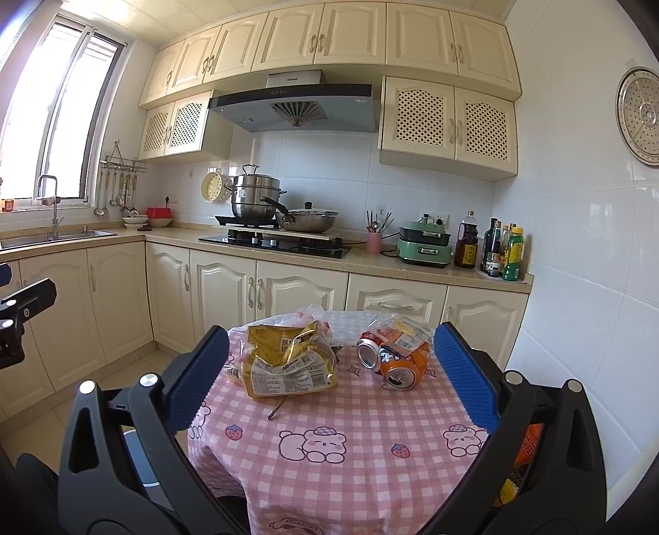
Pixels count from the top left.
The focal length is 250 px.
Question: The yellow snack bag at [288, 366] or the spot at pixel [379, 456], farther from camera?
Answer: the yellow snack bag at [288, 366]

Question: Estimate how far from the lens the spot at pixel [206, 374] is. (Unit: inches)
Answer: 3.3in

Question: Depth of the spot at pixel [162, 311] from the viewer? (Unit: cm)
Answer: 127.4cm

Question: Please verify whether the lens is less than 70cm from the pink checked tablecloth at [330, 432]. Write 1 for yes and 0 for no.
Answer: 1

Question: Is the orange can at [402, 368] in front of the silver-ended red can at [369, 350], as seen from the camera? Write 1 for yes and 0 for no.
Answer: 1

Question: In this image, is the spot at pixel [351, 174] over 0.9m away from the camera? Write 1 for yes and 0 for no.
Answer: 1

